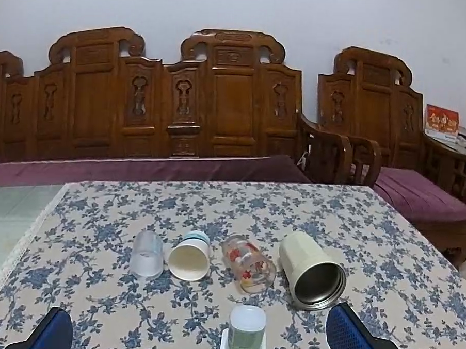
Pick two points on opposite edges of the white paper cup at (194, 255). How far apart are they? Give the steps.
True size ≈ 6.8 cm
Edge pixels: (169, 255), (209, 256)
Size in the image = √((209 - 169)² + (256 - 255)²) = 40 px
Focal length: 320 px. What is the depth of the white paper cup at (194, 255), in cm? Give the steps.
Depth = focal length · true size / size in the image = 320 · 6.8 / 40 = 54.4 cm
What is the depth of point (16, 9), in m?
1.271
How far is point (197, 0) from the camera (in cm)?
132.3
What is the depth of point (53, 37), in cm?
136.9
